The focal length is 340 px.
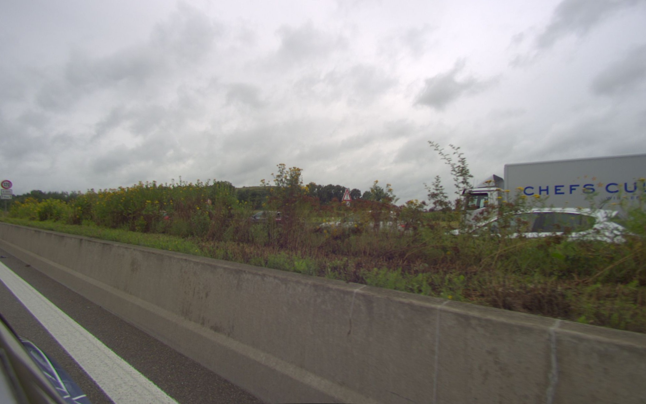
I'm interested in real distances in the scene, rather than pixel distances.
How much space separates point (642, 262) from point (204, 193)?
6.91 meters

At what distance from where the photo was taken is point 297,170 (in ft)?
16.7

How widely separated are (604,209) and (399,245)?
1.92m

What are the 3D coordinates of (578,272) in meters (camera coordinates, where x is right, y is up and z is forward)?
(2.17, -0.58, 2.80)

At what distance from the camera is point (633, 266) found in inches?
104

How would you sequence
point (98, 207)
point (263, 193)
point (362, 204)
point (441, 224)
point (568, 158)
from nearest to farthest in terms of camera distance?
point (441, 224)
point (362, 204)
point (263, 193)
point (98, 207)
point (568, 158)

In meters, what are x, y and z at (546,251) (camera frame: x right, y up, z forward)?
(2.10, -0.45, 3.08)

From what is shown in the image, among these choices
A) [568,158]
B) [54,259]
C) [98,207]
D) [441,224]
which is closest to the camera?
[441,224]

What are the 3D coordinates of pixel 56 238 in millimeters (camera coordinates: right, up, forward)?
(-5721, -799, 7343)

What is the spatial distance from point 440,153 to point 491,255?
3.66 ft

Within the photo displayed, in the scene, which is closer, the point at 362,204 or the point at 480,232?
the point at 480,232

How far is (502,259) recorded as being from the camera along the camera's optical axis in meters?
3.13

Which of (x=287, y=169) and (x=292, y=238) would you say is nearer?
(x=287, y=169)

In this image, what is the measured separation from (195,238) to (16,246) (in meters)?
8.04

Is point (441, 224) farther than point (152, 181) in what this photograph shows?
No

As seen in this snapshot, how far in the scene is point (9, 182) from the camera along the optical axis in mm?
29092

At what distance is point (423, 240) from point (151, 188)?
778 cm

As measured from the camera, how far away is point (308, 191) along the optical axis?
4.68 metres

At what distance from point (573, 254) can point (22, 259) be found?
12.3m

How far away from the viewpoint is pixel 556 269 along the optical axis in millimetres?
2908

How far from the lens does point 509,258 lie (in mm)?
3128

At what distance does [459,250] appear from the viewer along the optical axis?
3366 mm

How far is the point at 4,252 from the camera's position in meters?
11.5
